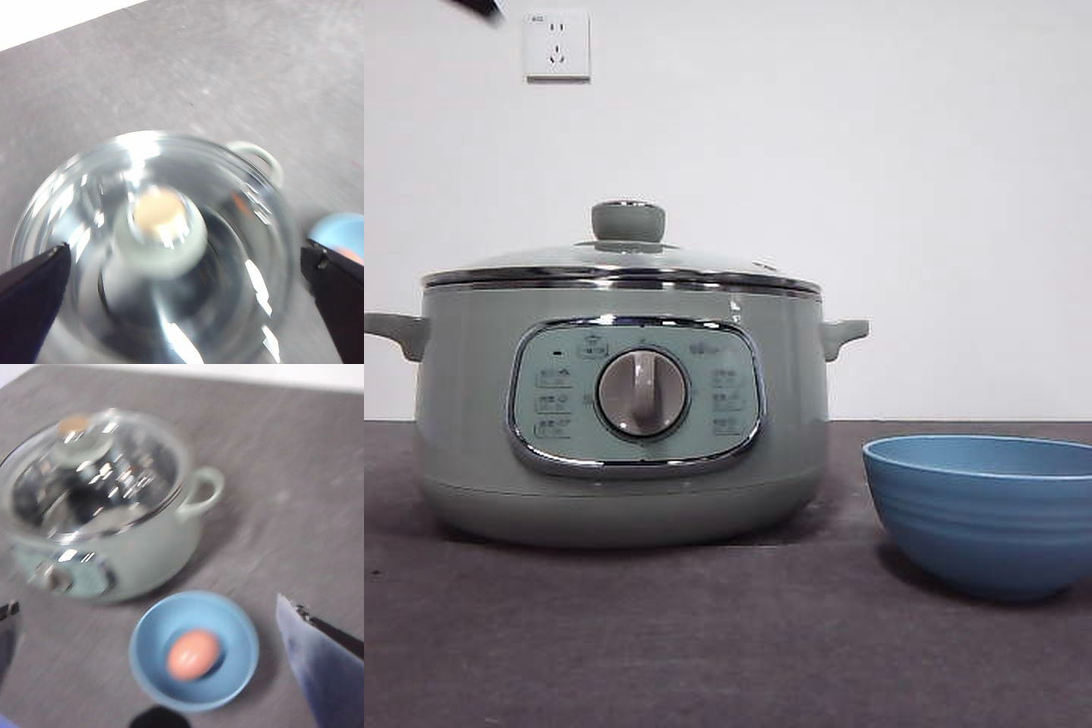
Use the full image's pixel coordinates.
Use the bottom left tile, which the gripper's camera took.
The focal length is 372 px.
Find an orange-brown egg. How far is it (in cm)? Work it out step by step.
Pixel: (193, 655)
Edges: (172, 675), (213, 634)
Size in the image = sqrt((213 - 172)^2 + (675 - 634)^2) = 58 px
True size: about 5.8 cm
Distance from the camera = focal length * true size / size in the image = 372 * 5.8 / 58 = 37.2 cm
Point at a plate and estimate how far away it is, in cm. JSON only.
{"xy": [155, 669], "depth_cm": 38.3}
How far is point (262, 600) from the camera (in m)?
0.444
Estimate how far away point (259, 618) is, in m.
0.430
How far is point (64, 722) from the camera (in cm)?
38.4
